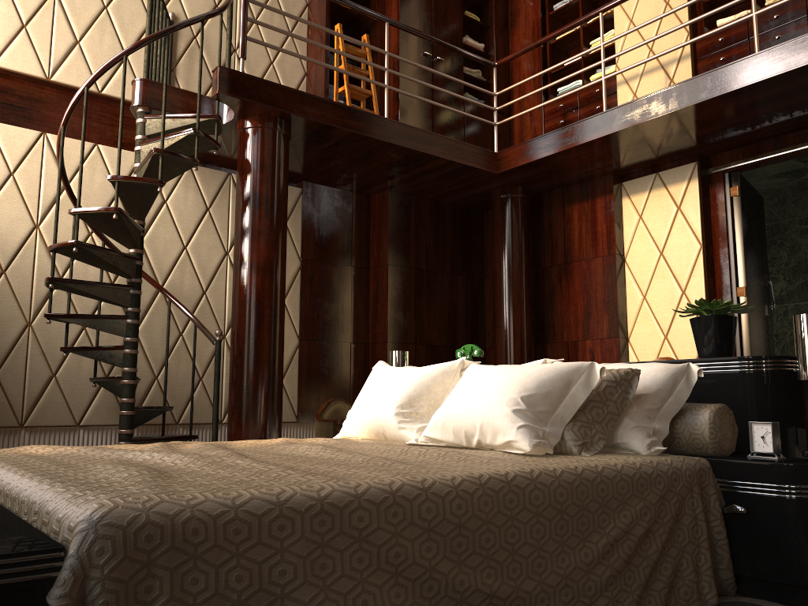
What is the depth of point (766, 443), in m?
1.869
